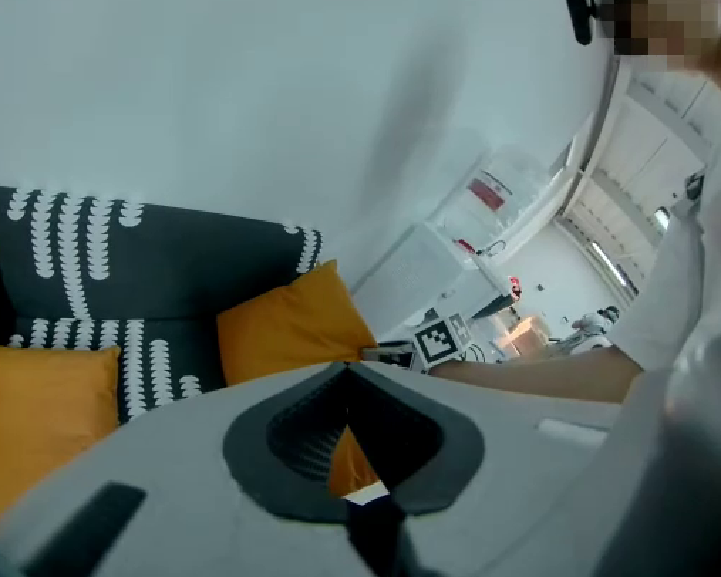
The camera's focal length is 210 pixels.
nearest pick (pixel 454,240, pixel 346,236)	pixel 346,236
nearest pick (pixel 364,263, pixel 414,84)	pixel 414,84
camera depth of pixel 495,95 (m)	0.527
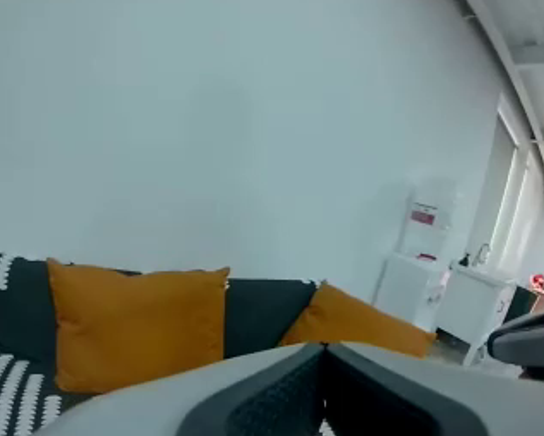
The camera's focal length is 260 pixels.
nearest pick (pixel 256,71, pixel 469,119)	pixel 256,71
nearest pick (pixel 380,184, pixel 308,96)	pixel 308,96
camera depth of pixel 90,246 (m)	0.783
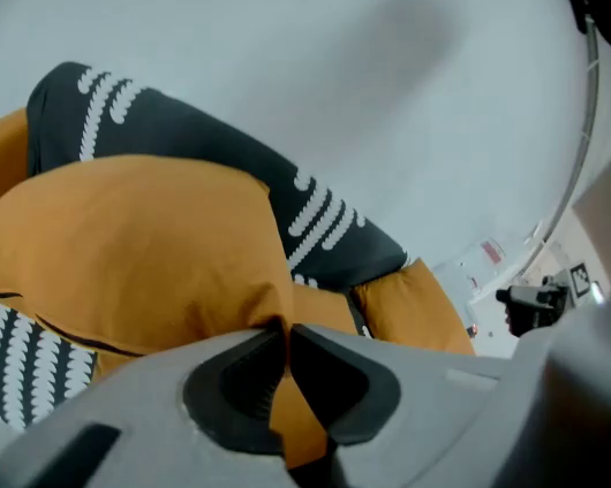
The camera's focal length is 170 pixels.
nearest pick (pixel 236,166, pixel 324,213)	pixel 236,166
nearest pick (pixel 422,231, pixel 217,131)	pixel 217,131
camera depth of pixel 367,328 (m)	0.701
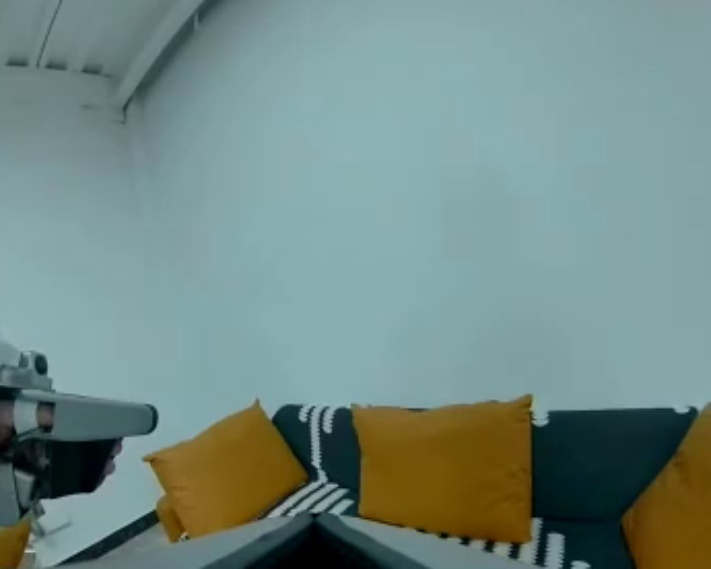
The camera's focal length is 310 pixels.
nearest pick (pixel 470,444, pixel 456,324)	pixel 470,444
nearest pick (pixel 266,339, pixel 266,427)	pixel 266,427
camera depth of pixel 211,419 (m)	1.559
